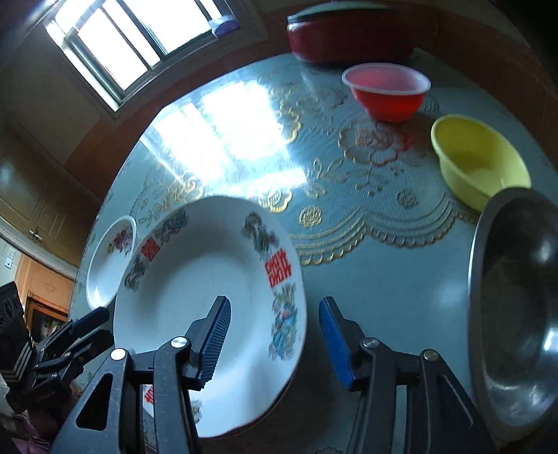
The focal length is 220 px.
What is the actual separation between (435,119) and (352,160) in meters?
0.158

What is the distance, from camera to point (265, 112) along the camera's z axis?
1.108ft

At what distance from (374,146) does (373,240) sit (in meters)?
0.118

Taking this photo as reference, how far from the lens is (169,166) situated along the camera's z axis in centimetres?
36.2

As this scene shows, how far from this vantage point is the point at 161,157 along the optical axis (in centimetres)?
40.6

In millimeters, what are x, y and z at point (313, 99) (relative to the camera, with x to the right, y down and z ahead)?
(59, -217, 314)

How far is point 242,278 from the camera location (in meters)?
0.170

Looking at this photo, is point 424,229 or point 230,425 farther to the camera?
point 424,229

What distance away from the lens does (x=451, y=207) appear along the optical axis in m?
0.150

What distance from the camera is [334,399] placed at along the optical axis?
4.37 inches

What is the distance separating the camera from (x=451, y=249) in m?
0.134

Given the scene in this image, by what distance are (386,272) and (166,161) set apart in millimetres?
421

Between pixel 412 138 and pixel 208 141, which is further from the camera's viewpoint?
pixel 208 141

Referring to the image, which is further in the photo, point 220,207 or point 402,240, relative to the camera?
point 220,207

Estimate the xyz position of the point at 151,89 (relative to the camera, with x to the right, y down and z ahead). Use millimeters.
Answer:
(-878, -995, 1088)

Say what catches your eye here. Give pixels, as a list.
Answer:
- red plastic bowl (387, 91)
- small yellow plastic bowl (477, 160)
- large steel bowl (515, 307)

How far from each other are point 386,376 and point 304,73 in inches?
20.92

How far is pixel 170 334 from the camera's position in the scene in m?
0.166
